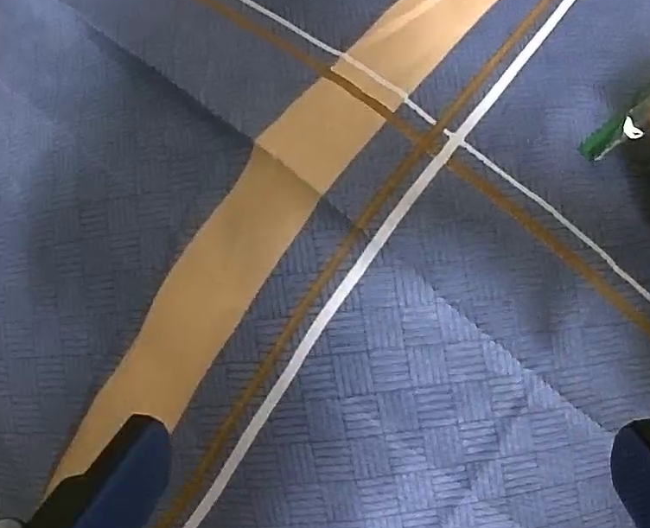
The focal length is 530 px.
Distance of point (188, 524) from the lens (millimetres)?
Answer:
137 mm
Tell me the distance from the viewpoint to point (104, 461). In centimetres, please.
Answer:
9 cm
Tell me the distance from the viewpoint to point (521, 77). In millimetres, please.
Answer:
155 mm
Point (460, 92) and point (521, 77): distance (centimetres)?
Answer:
2 cm
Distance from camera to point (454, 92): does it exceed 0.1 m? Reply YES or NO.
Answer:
YES
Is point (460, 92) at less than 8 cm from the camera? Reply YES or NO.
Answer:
NO
